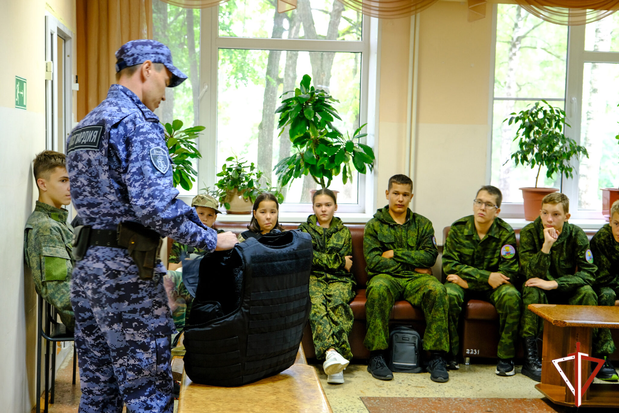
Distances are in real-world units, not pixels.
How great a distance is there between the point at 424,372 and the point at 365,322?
46 cm

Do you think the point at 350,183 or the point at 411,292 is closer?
the point at 411,292

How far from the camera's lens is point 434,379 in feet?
10.4

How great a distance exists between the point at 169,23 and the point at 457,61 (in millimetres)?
2262

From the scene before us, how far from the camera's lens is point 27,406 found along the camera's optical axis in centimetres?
247

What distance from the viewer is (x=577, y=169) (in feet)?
15.2

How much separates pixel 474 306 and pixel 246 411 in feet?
7.26

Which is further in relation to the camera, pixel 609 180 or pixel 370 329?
pixel 609 180

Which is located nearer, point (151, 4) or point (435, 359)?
point (435, 359)

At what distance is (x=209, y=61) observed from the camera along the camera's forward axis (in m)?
4.34

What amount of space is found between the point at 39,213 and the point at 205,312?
1.20 m

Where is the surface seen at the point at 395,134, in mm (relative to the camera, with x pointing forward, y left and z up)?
(4309, -678, 564)

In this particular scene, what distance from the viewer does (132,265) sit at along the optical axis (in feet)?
5.38

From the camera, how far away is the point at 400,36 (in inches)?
169

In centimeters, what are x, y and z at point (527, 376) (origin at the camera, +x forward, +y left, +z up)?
(327, -131, -102)

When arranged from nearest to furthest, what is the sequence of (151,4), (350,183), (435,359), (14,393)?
(14,393), (435,359), (151,4), (350,183)

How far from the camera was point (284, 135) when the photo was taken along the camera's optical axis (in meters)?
4.55

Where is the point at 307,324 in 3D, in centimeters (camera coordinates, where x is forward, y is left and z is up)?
(339, 1, -73)

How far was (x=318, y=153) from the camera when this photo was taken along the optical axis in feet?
13.0

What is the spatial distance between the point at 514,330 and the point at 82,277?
8.50 feet

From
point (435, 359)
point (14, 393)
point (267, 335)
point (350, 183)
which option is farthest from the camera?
point (350, 183)

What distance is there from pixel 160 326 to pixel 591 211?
4.15 metres

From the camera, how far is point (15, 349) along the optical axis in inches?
90.8
